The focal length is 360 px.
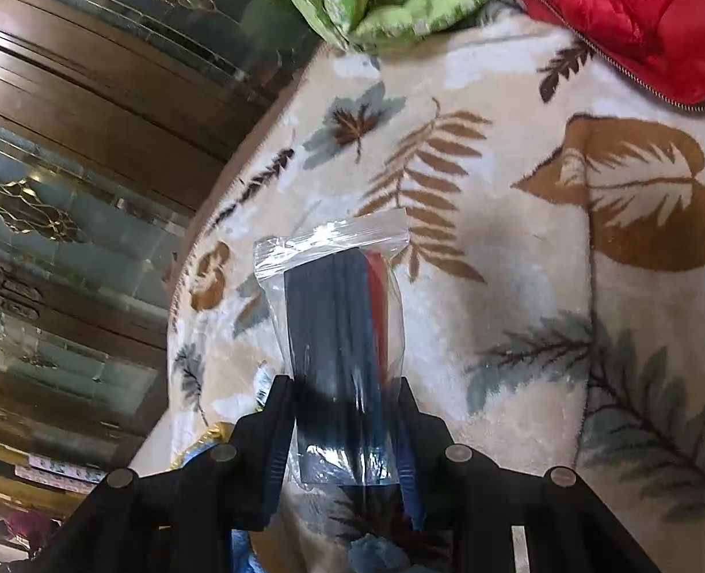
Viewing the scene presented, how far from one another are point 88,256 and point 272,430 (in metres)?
1.263

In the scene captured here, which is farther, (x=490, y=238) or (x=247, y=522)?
(x=490, y=238)

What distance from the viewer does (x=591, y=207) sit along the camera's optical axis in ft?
0.565

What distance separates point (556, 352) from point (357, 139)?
0.968 ft

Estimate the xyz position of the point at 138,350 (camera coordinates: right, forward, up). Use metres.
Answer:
(-0.921, 1.317, -0.275)

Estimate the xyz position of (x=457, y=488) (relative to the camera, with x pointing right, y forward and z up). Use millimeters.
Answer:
(23, 66, -44)

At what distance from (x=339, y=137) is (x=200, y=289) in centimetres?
28.8

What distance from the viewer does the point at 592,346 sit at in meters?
0.150

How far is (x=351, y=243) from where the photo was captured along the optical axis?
131 mm

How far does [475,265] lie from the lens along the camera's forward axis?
0.218 meters

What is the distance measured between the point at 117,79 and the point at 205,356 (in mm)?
826

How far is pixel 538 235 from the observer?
0.191 m

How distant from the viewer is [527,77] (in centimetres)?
22.5

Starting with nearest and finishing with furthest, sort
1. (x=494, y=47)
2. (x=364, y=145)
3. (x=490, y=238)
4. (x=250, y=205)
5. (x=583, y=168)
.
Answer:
(x=583, y=168)
(x=490, y=238)
(x=494, y=47)
(x=364, y=145)
(x=250, y=205)

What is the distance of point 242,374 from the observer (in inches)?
12.87

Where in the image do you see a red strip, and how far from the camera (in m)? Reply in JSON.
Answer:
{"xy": [378, 307], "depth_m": 0.118}

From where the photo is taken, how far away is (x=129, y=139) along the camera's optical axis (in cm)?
80.1

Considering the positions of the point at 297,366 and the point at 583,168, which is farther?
the point at 583,168
